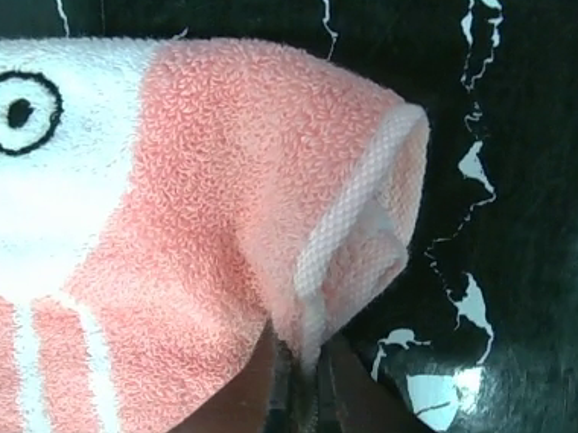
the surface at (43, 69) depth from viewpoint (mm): 137
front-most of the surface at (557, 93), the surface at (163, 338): surface at (557, 93)
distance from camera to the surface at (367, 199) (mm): 122
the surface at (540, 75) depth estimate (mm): 125
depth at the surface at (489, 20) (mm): 126
